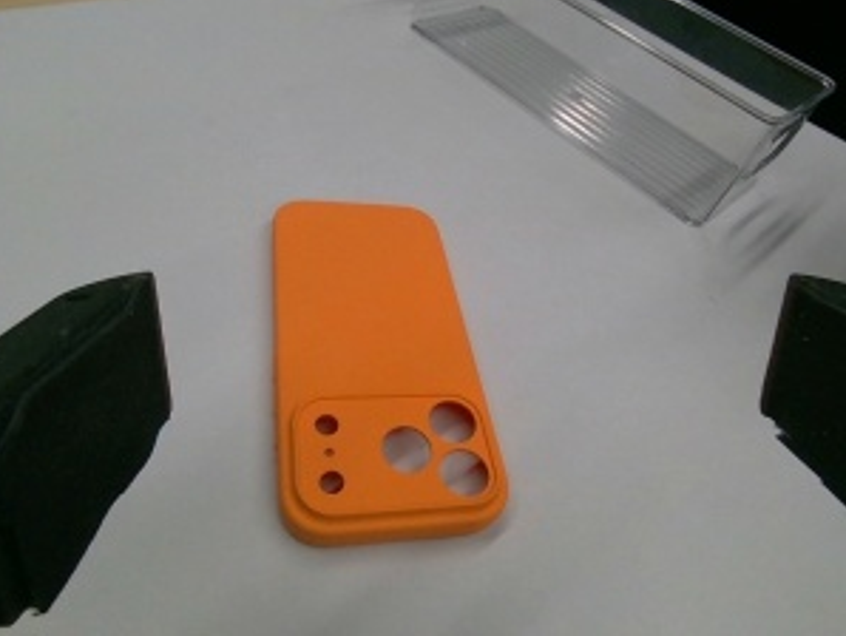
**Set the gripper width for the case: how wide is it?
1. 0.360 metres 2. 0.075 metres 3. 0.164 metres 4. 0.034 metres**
2

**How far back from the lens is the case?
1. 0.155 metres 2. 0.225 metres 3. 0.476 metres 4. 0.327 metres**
2

